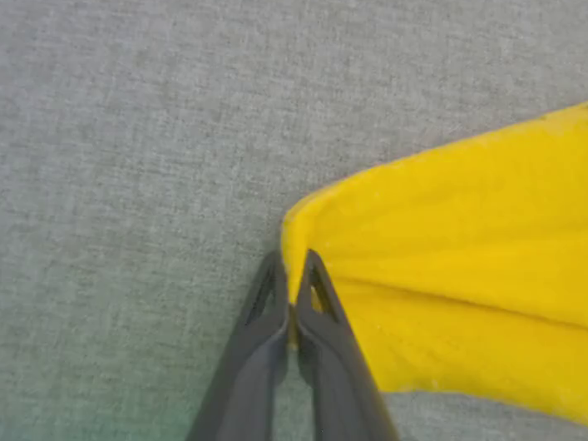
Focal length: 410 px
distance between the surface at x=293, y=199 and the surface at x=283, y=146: 1.5 cm
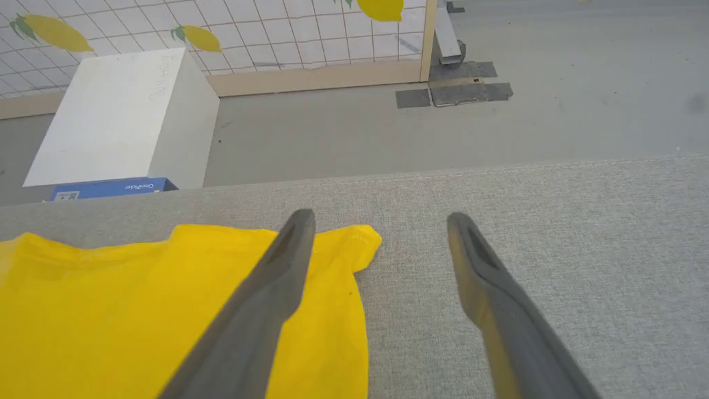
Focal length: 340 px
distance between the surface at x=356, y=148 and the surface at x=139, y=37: 45.5 cm
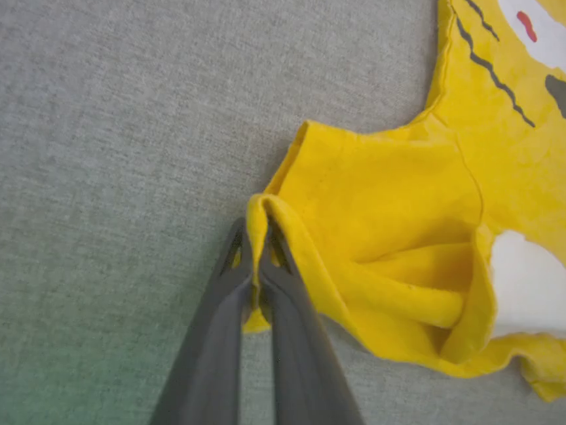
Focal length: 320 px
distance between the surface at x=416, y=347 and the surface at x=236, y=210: 8.6 cm
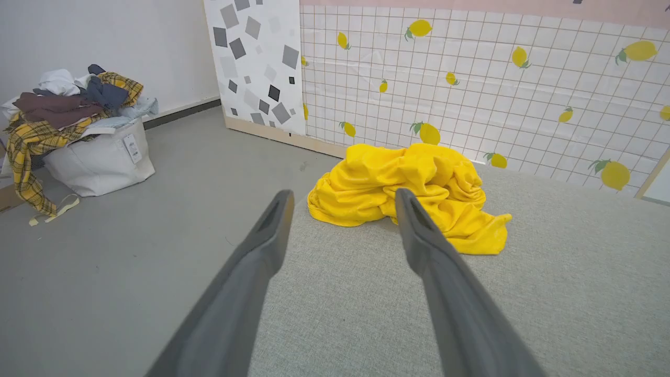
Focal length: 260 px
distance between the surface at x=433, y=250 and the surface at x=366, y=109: 102.0 cm
